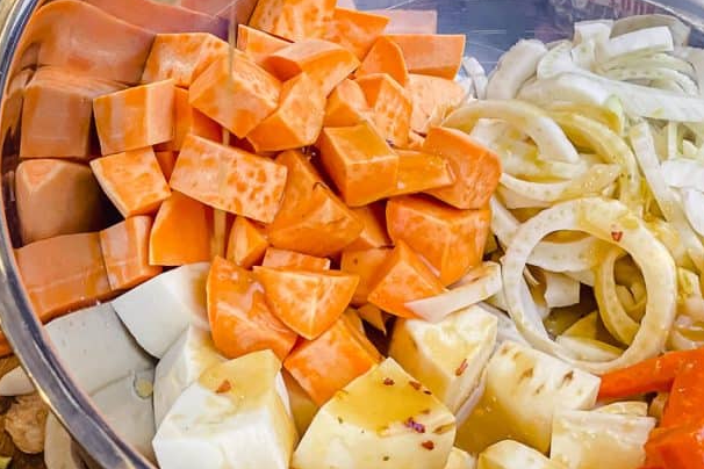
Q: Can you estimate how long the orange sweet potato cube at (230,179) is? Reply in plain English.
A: I make the orange sweet potato cube at (230,179) about 26 mm.
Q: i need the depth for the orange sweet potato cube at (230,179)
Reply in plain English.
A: It's roughly 426 mm from the lens.
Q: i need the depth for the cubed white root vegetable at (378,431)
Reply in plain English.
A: 390 mm from the camera.
